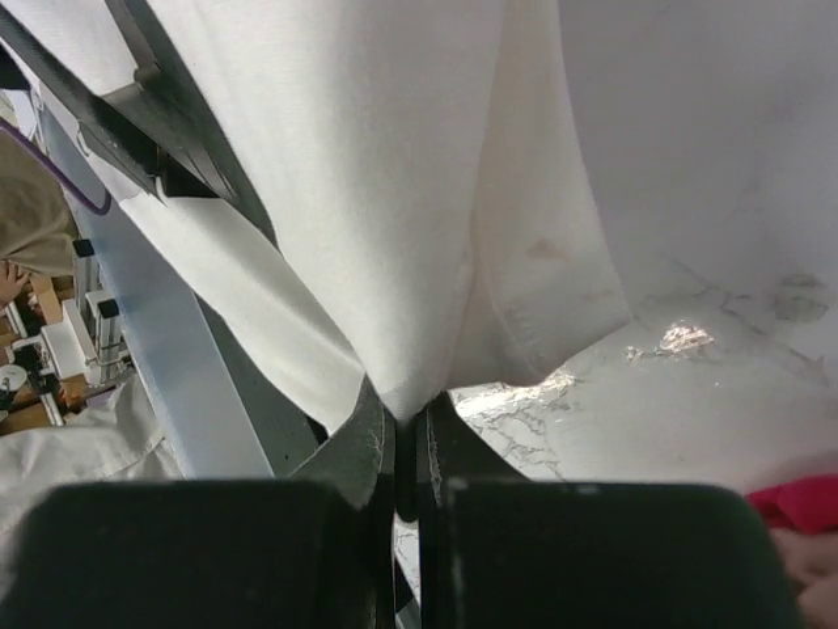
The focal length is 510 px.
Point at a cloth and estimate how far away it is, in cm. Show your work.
Position in the image: (801, 505)
Opposite edges: (792, 482), (792, 530)
Apparent size = 530 - 482 = 48 px
Actual size: about 1.1 cm
Distance from the camera = focal length * actual size / apparent size = 510 * 1.1 / 48 = 11.7 cm
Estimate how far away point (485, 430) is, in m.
0.234
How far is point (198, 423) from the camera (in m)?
0.632
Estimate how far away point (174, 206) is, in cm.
16.0
